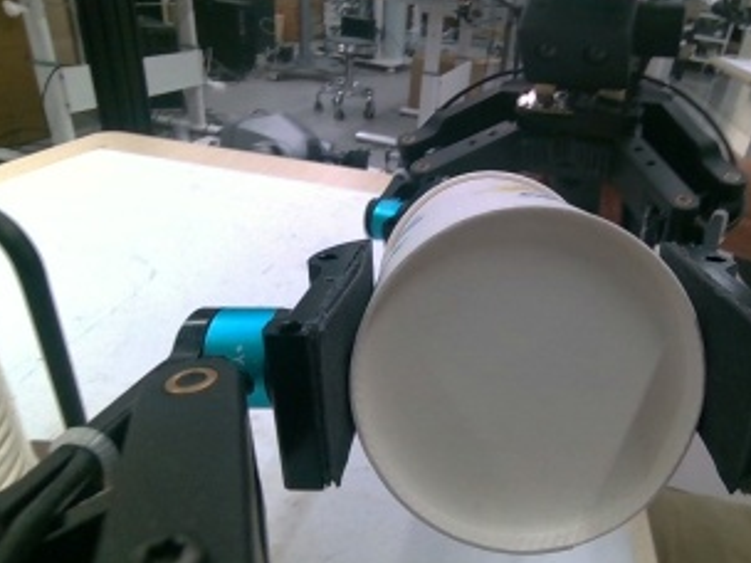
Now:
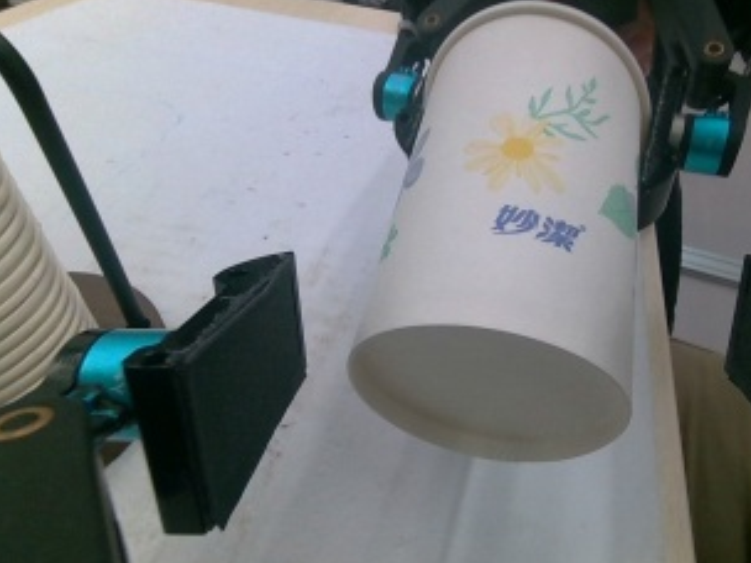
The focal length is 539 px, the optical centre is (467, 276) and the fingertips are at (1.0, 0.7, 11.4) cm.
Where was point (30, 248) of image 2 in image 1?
[1, 424]
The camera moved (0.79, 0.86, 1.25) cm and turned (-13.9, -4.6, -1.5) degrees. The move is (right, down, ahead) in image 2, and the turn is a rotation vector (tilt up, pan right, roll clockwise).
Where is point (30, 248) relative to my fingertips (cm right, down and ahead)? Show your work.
Same point in image 1: (1, 424)
Lens distortion: small
With the camera's turn undone = (1, 424) rotated by (13.9, 4.6, 1.5) degrees = (83, 274)
Disparity in x = 83 − 30 = 53 px
Pixels from centre = 83 − 467 = -384 px
Depth = (focal length × move right − pixels from centre × move ahead) ÷ disparity = (539 × 0.79 − (-384) × 1.25) ÷ 53 = (425.81 − (-480)) ÷ 53 = 905.81 ÷ 53 = 17.1 cm
Right of the camera = (x − centre x) × depth ÷ focal length = (30 − 467) × 17.1 ÷ 539 = -13.9 cm
Down from the camera = (y − centre y) × depth ÷ focal length = (248 − 276) × 17.1 ÷ 539 = -0.9 cm
Offset = (right, down, depth) − fingertips = (-13.9, -0.9, 17.1) − (1.0, 0.7, 11.4) = (-14.9, -1.6, 5.7) cm
Would closing now pinch that exact spot? no
